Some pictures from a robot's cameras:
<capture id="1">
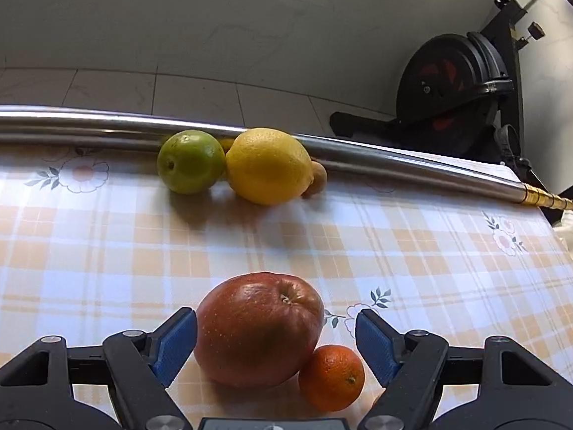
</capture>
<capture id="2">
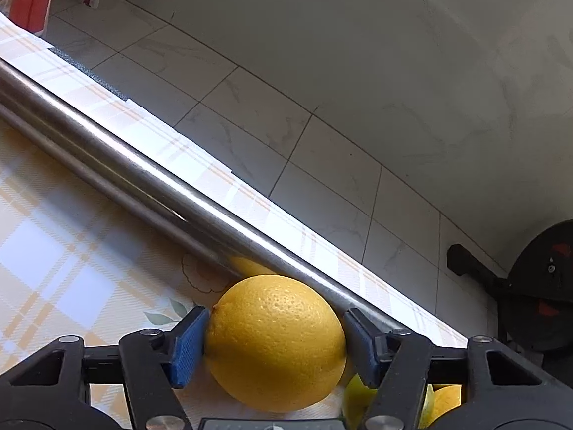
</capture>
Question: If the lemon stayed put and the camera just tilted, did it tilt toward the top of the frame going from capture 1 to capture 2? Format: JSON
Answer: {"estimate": "yes"}

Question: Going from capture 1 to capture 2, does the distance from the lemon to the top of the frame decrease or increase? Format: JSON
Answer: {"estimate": "increase"}

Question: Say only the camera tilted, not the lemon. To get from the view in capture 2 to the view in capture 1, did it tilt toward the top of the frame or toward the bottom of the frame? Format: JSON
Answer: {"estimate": "toward the bottom of the frame"}

